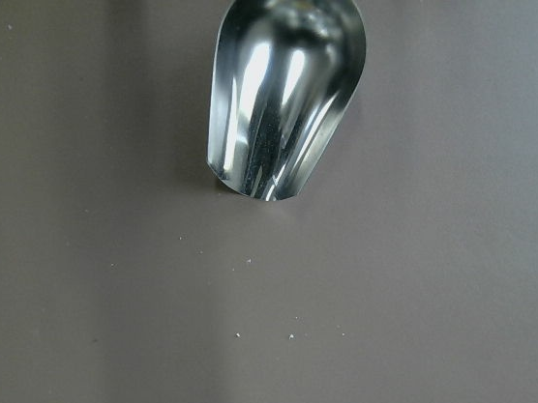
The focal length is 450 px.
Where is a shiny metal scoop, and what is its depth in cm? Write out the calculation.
Pixel: (287, 67)
Opposite edges: (212, 91), (347, 104)
Span in pixels = sqrt((347 - 212)^2 + (104 - 91)^2) = 136 px
Physical span ≈ 9.1 cm
Distance from the camera = focal length * physical span / span in pixels = 450 * 9.1 / 136 = 30.1 cm
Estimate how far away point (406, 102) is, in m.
0.329
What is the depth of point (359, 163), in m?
0.331
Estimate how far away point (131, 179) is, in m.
0.331
